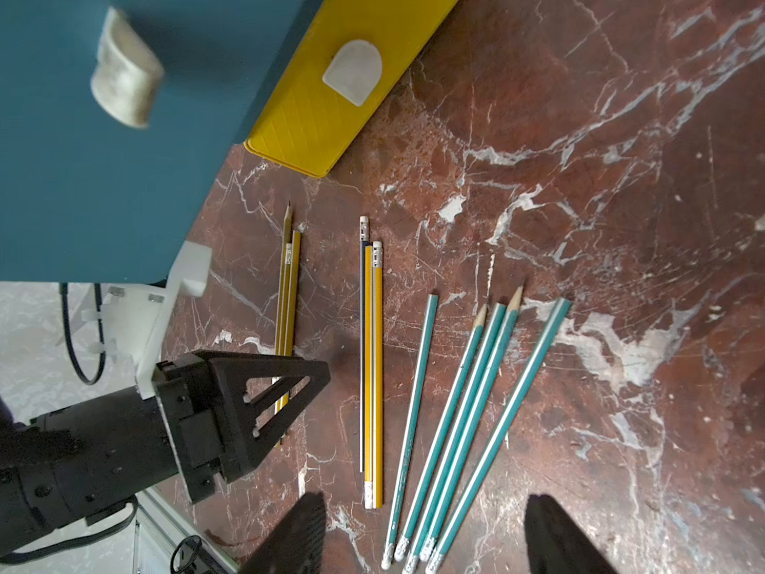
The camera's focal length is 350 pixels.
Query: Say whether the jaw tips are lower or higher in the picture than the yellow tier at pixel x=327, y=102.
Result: The jaw tips are lower in the picture.
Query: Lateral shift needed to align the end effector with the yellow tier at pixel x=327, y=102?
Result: Just about 7.3 cm to the left.
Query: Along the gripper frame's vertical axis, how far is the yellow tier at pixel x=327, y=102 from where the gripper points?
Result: The gripper should go 10.1 cm up.
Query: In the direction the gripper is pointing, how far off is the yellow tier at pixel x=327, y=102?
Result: I'd say 22.7 cm.
